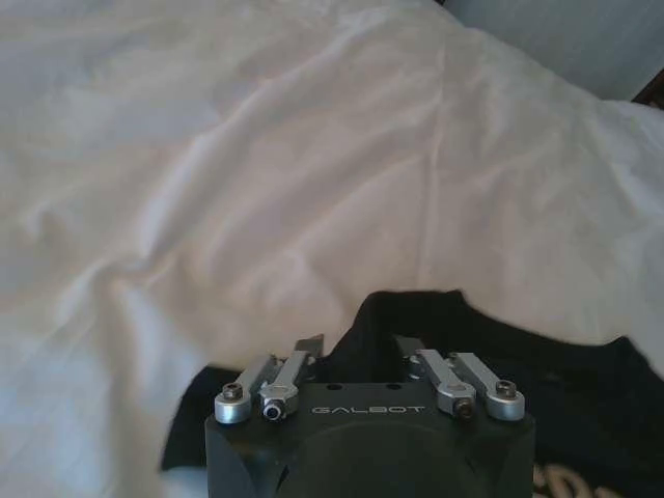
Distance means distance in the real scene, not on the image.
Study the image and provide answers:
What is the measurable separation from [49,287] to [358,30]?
2.015 ft

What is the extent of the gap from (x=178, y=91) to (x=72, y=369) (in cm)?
26.9

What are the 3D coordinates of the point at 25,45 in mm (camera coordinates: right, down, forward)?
(-234, -158, 309)

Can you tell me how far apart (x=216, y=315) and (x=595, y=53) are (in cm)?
338.5

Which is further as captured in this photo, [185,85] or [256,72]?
[256,72]

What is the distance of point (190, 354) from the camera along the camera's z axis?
204 millimetres

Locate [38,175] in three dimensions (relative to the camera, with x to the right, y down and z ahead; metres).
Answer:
(-0.185, -0.049, 0.255)

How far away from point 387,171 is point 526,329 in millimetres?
189

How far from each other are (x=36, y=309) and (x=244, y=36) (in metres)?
0.41

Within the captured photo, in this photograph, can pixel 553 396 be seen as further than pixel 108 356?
Yes

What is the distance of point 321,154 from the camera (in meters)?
0.38

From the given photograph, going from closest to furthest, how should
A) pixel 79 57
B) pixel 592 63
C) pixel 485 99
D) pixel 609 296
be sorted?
pixel 79 57 → pixel 609 296 → pixel 485 99 → pixel 592 63

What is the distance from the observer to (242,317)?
0.769ft

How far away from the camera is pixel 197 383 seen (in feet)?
0.64

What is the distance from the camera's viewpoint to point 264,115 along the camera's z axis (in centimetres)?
38.8

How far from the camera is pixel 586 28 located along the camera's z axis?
2.65 metres

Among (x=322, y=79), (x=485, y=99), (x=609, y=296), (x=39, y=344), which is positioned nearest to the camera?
(x=39, y=344)

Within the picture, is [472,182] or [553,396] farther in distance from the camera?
[472,182]

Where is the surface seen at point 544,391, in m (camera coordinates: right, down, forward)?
(0.141, 0.093, 0.273)

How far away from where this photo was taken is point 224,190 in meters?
0.30

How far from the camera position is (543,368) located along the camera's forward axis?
307 millimetres

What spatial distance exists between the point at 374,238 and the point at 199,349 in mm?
166

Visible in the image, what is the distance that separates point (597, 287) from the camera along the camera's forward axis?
413 mm
